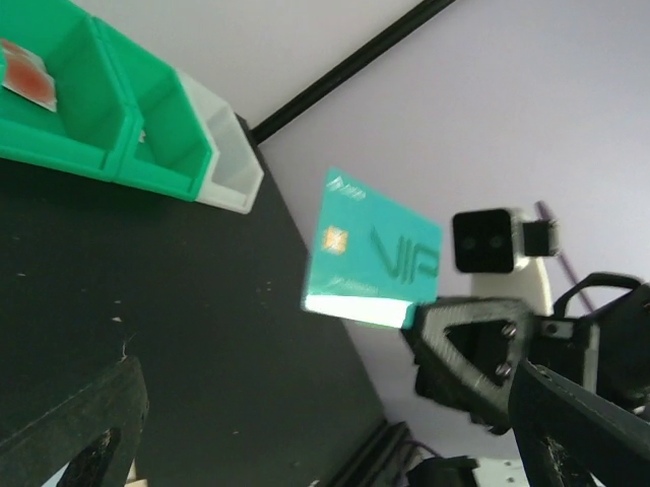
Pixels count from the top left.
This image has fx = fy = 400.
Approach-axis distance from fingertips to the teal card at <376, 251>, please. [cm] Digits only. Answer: 7.6
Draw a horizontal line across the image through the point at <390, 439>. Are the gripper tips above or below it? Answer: above
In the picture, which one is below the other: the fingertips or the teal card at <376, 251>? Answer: the fingertips
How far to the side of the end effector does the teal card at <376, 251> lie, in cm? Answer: 1.9 right
